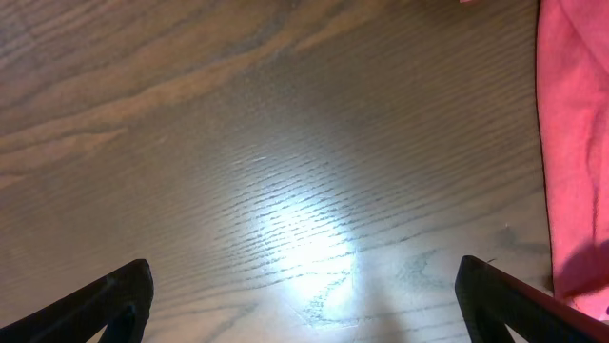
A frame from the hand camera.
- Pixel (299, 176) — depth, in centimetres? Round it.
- The camera is 24 cm from pixel (299, 176).
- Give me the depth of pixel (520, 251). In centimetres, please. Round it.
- I'd say 24 cm.
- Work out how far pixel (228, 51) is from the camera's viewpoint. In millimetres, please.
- 213 mm from the camera.
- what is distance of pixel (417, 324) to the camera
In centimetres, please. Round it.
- The camera is 27 cm from pixel (417, 324).
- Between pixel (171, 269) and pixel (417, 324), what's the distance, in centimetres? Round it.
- Looks like 22 cm.
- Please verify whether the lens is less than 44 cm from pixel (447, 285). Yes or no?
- Yes
